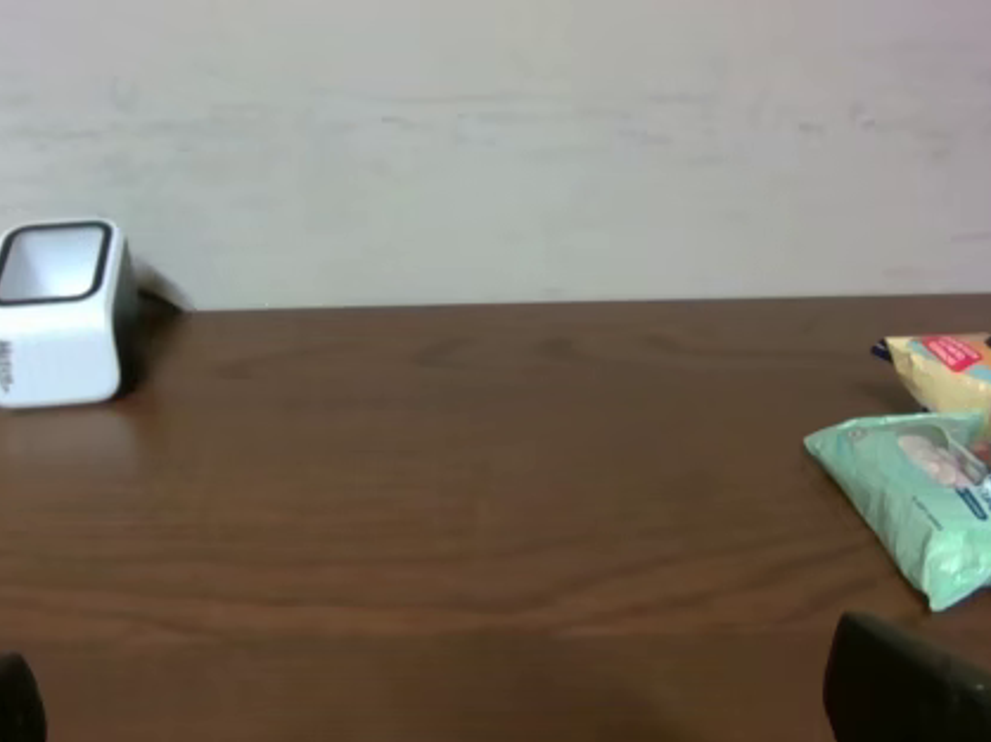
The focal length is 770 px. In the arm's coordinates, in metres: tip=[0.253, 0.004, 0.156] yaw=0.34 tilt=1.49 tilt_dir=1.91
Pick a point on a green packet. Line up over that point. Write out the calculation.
Green packet: pixel (966, 534)
Going straight down, the gripper lands: below the picture
Offset right in the picture ~ 0.230 m
Offset up in the picture ~ 0.192 m
Picture right, in the arm's axes = (cos(yaw), sin(yaw)) = (cos(0.34), sin(0.34)) = (0.943, 0.333)
Picture up, in the arm's axes = (-sin(yaw), cos(yaw)) = (-0.333, 0.943)
Move = offset right * picture right + offset up * picture up = 0.230 * (0.943, 0.333) + 0.192 * (-0.333, 0.943) = (0.153, 0.258) m
New position = tip + move = (0.253, 0.004) + (0.153, 0.258) = (0.406, 0.262) m
Length of the move = sqrt(0.153**2 + 0.258**2) = 0.300 m
Lined up before moving (within 0.02 m)? 0.300 >= 0.02, so no
